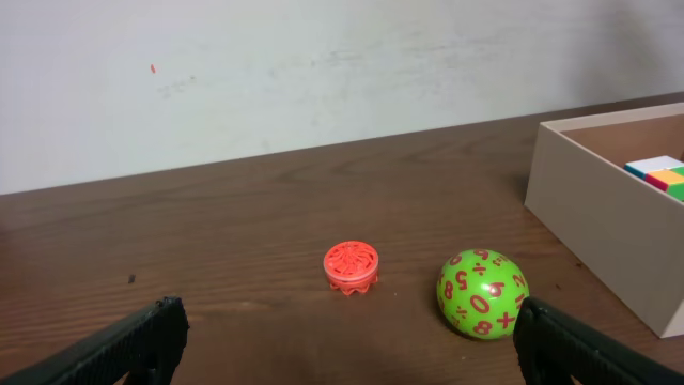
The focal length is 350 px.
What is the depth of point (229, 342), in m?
0.288
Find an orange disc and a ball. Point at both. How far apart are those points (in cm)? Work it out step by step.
Orange disc: pixel (350, 261), depth ≈ 32.1 cm
Ball: pixel (483, 289), depth ≈ 23.5 cm
Offset in the image plane ≈ 8.9 cm
Depth offset = 32.1 - 23.5 = 8.6 cm
Total distance = sqrt(offset in the image plane^2 + depth offset^2) = sqrt(8.9^2 + 8.6^2) = 12.4 cm
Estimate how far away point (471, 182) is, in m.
0.459
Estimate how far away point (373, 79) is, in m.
0.562
